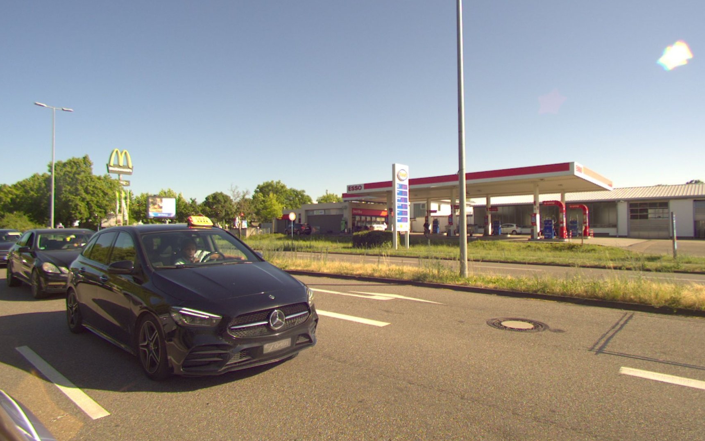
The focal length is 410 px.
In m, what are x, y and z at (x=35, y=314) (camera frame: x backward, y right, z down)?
(-7.09, -5.50, 1.60)

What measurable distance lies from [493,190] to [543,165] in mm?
10611

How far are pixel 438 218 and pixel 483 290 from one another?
187 feet

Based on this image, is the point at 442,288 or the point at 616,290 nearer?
the point at 616,290

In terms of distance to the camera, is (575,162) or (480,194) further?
(480,194)

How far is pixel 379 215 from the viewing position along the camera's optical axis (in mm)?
60274

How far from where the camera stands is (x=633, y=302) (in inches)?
279

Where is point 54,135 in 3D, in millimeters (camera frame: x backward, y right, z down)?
(-30048, -21980, -6104)

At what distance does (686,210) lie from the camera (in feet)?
146

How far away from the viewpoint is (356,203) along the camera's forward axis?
57.2 m

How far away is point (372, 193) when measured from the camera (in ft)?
150

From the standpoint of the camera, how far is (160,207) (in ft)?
178

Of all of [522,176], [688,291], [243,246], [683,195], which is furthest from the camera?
[683,195]

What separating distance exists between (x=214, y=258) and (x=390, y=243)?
26.9 m

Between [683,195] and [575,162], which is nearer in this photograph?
[575,162]

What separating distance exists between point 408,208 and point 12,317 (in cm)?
2747

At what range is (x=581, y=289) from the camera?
782 cm

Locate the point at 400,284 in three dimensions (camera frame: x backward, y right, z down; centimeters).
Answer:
(-1009, 119, 152)

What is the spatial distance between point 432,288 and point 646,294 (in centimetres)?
403

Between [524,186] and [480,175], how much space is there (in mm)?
6635

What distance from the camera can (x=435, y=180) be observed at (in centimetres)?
3858

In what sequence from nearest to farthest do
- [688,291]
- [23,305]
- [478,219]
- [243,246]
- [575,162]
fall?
1. [243,246]
2. [688,291]
3. [23,305]
4. [575,162]
5. [478,219]

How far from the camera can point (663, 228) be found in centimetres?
4615
